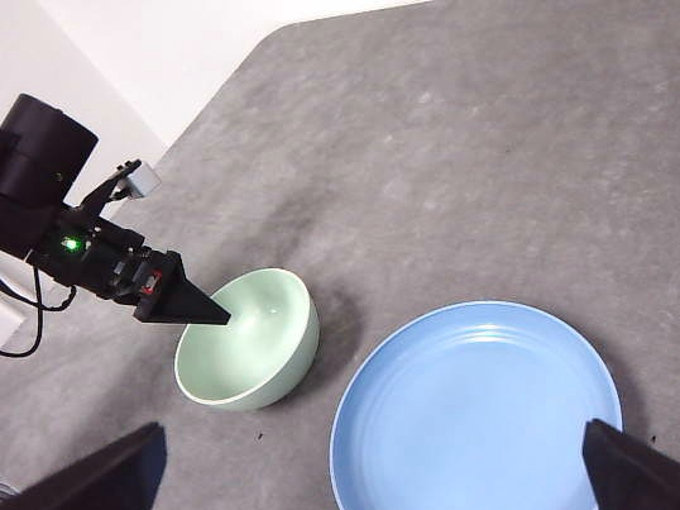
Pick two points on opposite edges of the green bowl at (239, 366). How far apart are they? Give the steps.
True span ~ 13.2 cm
Opposite edges: (202, 402), (302, 283)
Span in pixels = sqrt((302 - 202)**2 + (402 - 283)**2) = 155 px
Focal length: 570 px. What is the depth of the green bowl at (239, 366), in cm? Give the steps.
Distance from the camera = focal length * true span / span in pixels = 570 * 13.2 / 155 = 48.5 cm
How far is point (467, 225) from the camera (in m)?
0.520
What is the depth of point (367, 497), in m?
0.393
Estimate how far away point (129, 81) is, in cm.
126.8
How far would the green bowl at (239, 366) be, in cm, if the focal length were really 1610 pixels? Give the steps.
Distance from the camera = focal length * true span / span in pixels = 1610 * 13.2 / 155 = 137.1 cm
